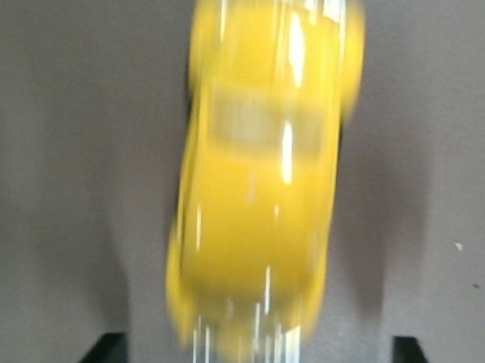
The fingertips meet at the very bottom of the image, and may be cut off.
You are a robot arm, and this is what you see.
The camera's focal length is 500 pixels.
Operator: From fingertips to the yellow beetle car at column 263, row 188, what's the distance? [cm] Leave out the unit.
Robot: 7.1
